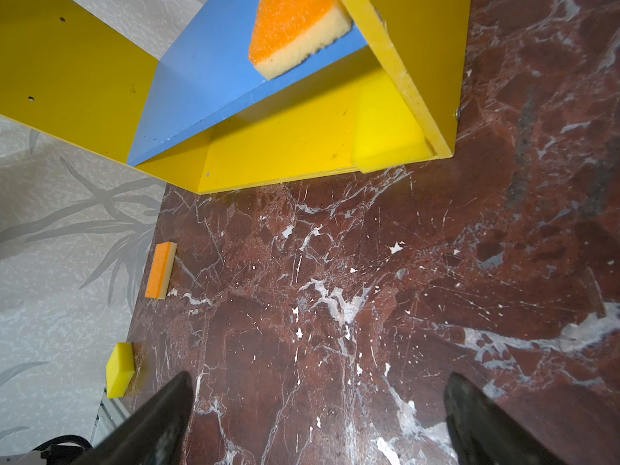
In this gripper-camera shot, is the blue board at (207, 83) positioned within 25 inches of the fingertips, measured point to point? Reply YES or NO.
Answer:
YES
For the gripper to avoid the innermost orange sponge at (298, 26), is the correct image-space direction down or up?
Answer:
down
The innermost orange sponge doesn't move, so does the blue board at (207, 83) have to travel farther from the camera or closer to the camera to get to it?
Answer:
closer
